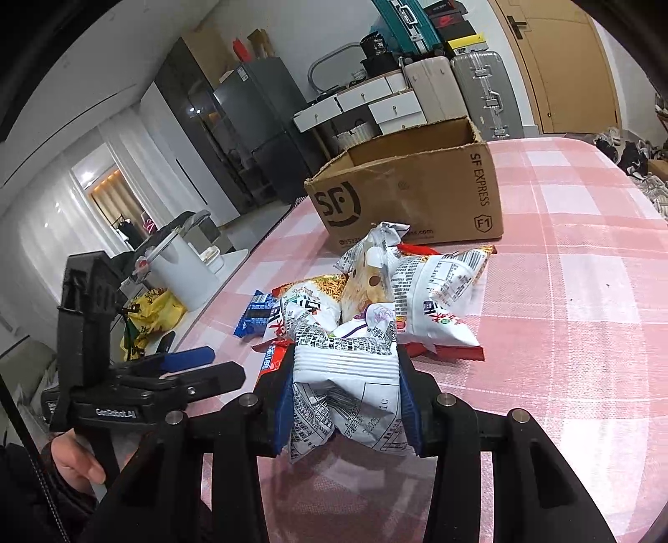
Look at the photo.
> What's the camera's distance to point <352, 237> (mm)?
339 mm
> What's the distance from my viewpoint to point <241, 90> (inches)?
71.3 in
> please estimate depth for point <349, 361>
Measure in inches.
4.3 in
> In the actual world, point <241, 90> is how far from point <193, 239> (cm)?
169.7 cm
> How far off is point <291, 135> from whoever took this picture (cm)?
211.2 cm
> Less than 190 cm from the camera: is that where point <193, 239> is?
yes
